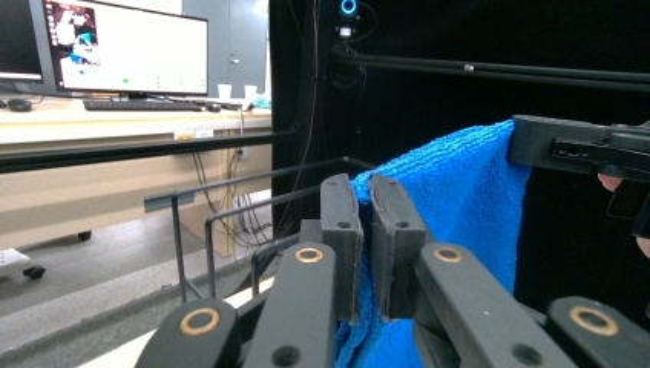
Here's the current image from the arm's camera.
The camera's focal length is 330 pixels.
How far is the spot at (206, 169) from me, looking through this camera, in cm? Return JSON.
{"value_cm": 148.6}
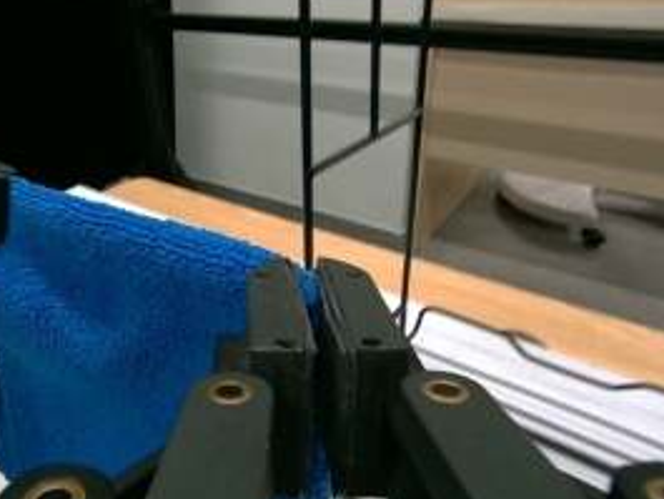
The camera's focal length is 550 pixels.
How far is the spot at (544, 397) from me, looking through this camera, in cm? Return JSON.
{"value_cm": 38.3}
